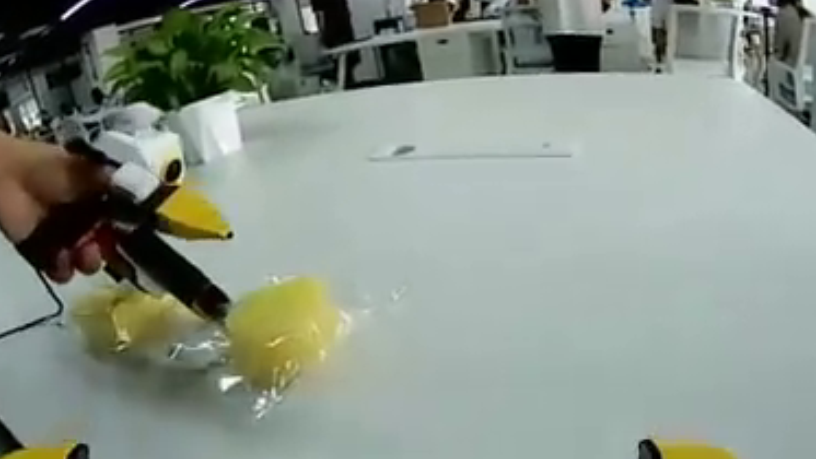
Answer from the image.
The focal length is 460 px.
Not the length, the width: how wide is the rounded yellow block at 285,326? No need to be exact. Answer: Maybe 8 cm.
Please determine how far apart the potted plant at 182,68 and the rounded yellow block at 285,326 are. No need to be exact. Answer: ~68 cm
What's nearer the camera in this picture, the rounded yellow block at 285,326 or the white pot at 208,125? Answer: The rounded yellow block sits closer.
